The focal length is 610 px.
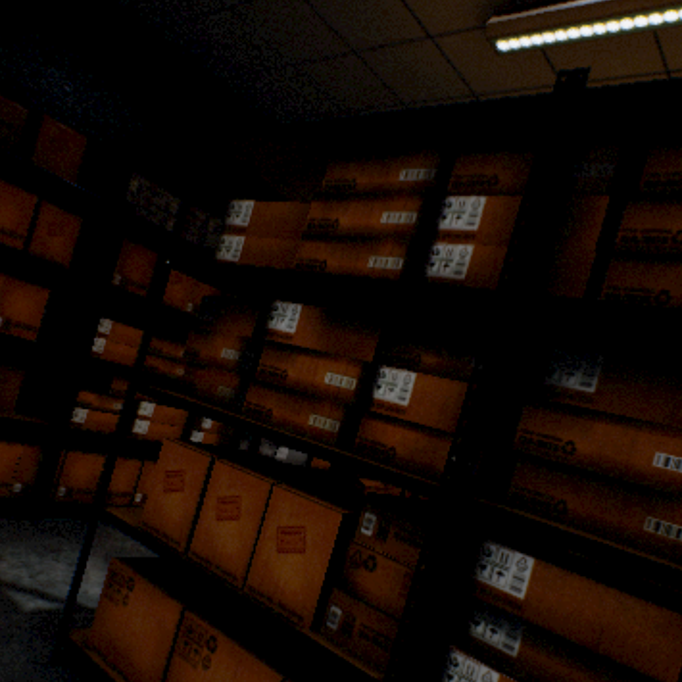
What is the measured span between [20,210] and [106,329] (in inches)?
29.9

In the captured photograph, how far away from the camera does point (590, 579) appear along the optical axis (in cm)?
104

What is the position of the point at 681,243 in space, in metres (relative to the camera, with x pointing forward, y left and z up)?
(1.14, -0.62, 0.17)

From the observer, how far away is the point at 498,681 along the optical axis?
1089mm

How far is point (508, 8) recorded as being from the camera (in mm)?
2898

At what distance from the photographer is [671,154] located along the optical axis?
121 centimetres

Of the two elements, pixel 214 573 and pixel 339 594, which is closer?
pixel 339 594

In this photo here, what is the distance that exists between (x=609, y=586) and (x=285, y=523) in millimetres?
762

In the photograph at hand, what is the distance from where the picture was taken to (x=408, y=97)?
12.6 feet

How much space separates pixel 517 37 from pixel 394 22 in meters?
0.66

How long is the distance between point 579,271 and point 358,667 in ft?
3.06

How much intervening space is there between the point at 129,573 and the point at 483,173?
4.92 ft

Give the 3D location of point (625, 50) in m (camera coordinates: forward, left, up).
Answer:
(2.92, -1.28, 1.27)

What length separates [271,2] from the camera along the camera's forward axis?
3384 millimetres

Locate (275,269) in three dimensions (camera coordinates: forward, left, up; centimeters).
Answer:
(171, 18, 18)

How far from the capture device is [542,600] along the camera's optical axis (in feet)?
3.54

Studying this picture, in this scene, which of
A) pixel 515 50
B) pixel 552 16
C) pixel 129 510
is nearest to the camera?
pixel 129 510

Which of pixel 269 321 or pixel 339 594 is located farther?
pixel 269 321

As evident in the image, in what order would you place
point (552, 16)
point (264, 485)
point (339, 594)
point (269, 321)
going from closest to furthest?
point (339, 594)
point (264, 485)
point (269, 321)
point (552, 16)

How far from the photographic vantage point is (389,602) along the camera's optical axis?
128 centimetres

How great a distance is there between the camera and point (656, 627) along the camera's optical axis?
37.7 inches

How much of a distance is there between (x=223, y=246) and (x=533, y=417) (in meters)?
1.19

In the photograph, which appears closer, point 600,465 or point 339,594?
point 600,465
